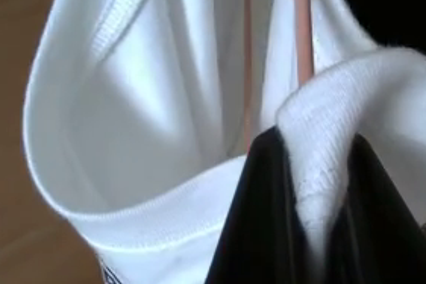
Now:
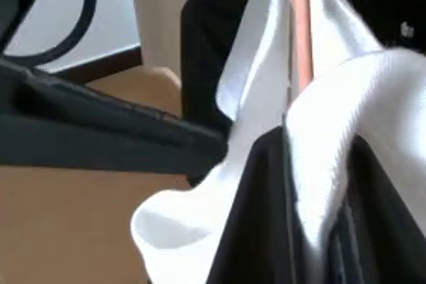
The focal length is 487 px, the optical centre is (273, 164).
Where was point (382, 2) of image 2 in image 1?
out of view
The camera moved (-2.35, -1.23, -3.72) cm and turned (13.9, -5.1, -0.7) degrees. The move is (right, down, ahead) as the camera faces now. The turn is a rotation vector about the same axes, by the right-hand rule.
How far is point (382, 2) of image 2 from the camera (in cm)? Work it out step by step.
In image 1: out of view, so can't triangulate
Depth ≈ 53.4 cm
